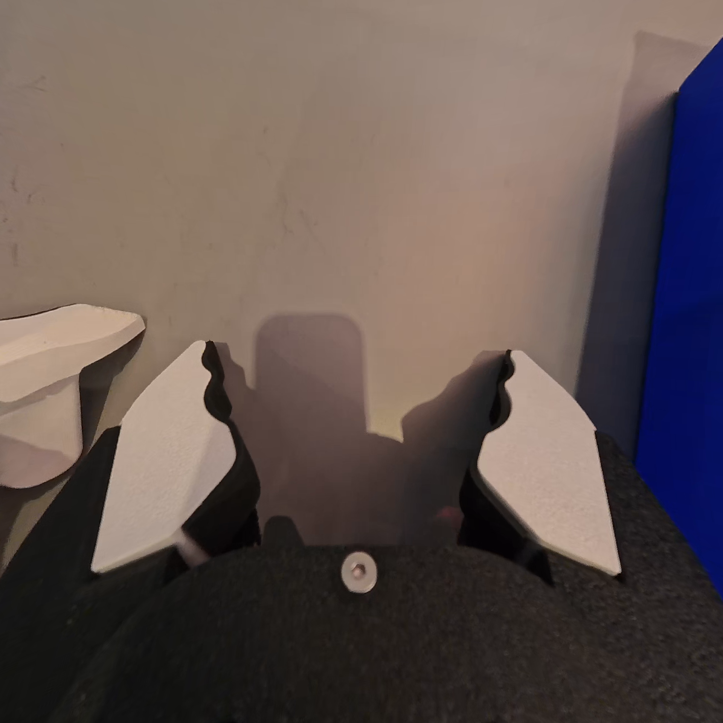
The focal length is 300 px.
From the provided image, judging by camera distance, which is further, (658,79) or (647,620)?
(658,79)

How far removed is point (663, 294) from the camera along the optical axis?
0.449 feet

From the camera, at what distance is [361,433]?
0.132 meters

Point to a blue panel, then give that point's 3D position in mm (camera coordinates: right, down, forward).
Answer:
(688, 293), at (135, -28, 125)

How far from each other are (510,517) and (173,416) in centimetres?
8.5

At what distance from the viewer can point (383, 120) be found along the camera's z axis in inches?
6.19

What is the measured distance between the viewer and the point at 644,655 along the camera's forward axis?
44 millimetres

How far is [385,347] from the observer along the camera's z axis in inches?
5.44

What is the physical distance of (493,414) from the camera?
0.356 feet

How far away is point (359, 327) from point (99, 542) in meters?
0.108

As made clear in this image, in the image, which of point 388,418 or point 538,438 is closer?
point 538,438

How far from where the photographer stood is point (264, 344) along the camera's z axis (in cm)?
13.7

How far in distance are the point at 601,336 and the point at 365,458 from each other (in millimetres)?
122

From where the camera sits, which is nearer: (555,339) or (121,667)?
(121,667)

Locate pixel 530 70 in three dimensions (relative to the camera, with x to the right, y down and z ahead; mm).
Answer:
(91, -157, 164)

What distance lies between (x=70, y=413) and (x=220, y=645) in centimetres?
11.7

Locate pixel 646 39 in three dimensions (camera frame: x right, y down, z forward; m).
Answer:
(0.159, -0.179, 0.169)

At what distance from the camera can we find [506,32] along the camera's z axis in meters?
0.168
